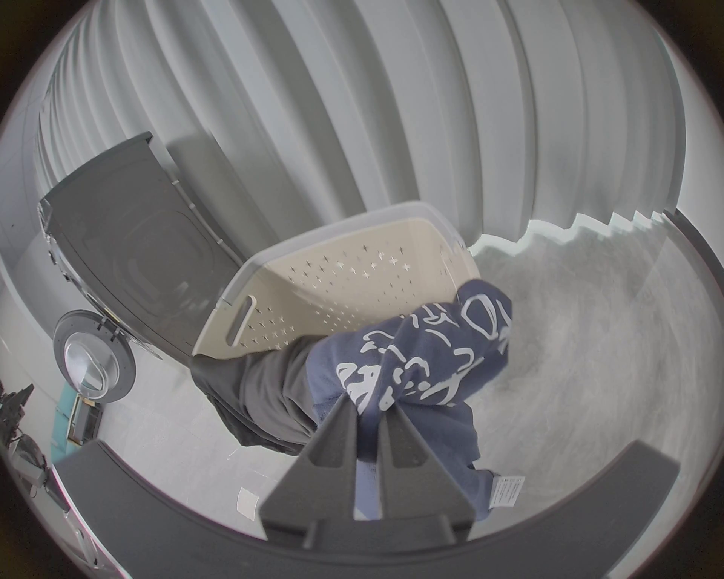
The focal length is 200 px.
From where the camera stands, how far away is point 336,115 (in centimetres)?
42.0

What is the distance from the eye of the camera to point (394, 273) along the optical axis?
0.39 metres

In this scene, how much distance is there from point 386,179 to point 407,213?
29.6cm

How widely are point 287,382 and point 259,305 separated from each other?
268 millimetres

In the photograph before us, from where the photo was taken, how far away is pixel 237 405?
7.35 inches

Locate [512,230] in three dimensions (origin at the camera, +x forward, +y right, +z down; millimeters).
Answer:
(575, 532, -210)

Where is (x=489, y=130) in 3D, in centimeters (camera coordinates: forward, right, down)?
(39.2, 35.6, -44.9)

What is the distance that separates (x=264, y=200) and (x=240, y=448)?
82.2 cm

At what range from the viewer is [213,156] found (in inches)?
19.94

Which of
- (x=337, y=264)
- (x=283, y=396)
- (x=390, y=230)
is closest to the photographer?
(x=283, y=396)

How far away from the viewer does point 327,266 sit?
0.39 metres

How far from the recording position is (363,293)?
43.3cm

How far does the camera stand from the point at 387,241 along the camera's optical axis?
337mm

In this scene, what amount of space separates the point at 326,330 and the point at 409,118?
0.62 metres

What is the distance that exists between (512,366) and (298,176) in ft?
2.75

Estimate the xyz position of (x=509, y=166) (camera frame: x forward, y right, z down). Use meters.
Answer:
(0.436, 0.436, -0.367)

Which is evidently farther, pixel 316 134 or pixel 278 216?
pixel 278 216

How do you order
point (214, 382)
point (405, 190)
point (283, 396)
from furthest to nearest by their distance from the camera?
point (405, 190) → point (214, 382) → point (283, 396)

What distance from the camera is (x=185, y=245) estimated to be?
462 millimetres

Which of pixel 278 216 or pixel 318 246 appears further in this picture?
pixel 278 216

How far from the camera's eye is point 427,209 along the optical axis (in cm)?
25.5

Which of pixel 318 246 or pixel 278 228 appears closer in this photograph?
pixel 318 246

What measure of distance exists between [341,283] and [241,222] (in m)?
0.56
